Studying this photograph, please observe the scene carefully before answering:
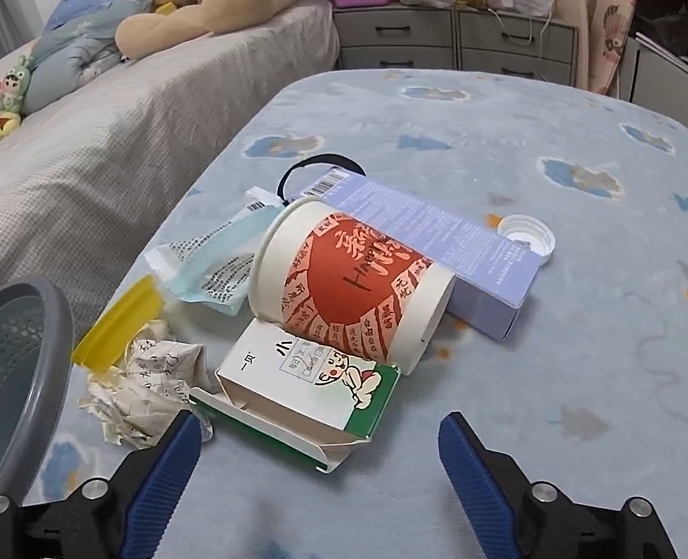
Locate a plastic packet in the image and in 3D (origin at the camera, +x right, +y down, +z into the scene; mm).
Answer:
[206,265], at (-77, -9, 200)

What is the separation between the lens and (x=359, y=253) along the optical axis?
15.8 cm

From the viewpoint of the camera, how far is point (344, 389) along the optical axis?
0.15 metres

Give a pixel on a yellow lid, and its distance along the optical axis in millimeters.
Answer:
(119,325), 165 millimeters

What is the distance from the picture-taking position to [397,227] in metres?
0.20

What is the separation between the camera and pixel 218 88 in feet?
2.16

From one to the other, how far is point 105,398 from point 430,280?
164 millimetres

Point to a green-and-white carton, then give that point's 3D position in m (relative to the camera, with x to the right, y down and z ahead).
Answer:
(302, 392), at (-0.017, 0.048, 0.153)

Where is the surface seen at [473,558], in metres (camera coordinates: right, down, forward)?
(0.057, 0.115, 0.116)

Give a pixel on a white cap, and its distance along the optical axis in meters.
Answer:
(526, 235), 0.233 meters

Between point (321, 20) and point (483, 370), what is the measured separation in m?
1.33

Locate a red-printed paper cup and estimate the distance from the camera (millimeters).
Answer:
(351, 283), 154 millimeters

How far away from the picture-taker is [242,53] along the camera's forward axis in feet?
2.36

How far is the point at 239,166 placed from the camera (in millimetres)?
350

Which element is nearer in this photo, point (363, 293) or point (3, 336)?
point (363, 293)

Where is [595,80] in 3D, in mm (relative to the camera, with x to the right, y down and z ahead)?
(990, -809, 1050)

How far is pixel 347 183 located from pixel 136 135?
1.443 ft

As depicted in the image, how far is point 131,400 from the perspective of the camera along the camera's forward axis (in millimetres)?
149

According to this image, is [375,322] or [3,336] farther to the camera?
[3,336]

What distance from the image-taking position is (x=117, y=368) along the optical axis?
16.2 cm

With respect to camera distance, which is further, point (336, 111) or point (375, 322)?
point (336, 111)

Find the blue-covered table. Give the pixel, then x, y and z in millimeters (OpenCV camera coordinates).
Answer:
(532, 428), at (92, 69, 152)

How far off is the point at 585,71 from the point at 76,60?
191.9 centimetres
